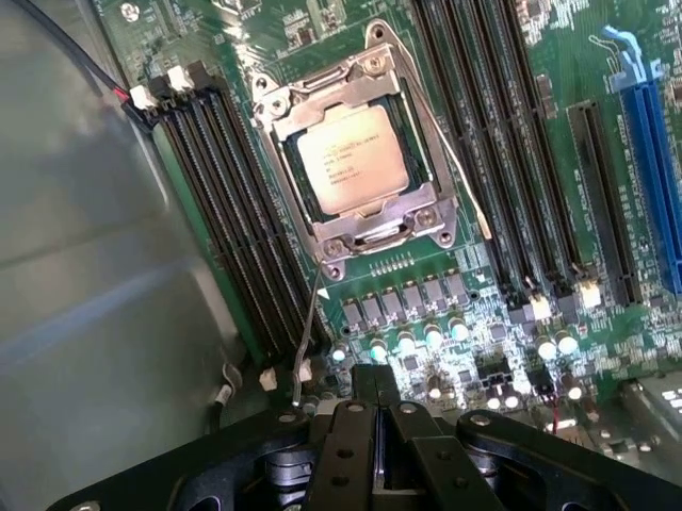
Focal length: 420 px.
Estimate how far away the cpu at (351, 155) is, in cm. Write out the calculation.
Physical size ≈ 4.4 cm
Endpoints: (306, 174), (397, 138)
Size in pixels = √((397 − 306)² + (174 − 138)²) = 98 px
Distance from the camera = focal length × physical size / size in pixels = 420 × 4.4 / 98 = 18.9 cm
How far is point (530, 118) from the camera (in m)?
0.176
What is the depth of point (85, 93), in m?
0.179
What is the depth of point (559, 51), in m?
0.170
